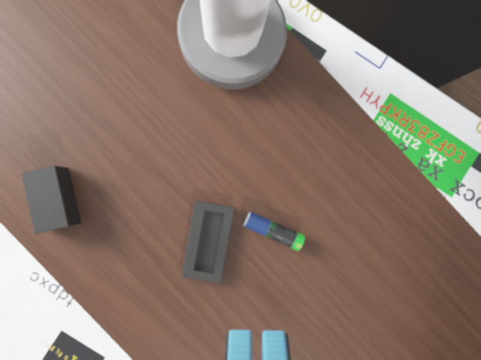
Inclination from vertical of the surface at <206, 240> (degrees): 90
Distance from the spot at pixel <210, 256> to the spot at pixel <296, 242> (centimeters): 7.3
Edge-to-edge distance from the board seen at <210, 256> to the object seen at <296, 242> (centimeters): 1.0
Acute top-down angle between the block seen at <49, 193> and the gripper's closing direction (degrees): 76
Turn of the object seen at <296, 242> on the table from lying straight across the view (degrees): 24
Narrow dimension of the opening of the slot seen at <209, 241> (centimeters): 1.7
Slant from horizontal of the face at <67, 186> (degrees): 90
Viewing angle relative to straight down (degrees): 4
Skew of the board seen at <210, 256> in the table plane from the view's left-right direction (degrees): 80
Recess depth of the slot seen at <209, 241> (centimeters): 0.5
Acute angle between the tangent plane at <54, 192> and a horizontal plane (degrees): 0
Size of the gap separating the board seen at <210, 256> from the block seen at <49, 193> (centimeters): 9.0
